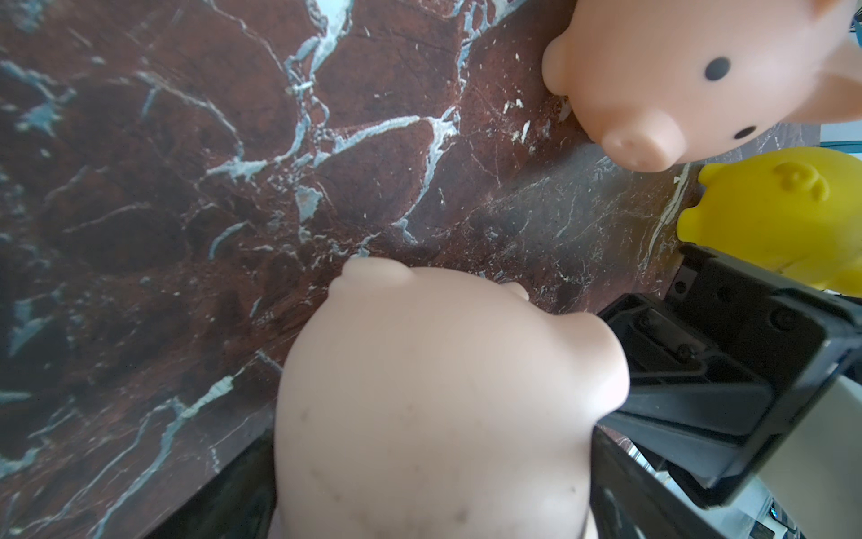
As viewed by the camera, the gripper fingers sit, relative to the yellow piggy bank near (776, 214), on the left.
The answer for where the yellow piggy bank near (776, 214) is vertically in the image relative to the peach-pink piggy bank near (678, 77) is down.
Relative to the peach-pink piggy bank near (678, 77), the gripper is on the left.
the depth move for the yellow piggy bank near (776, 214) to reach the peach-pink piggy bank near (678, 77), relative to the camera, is closer
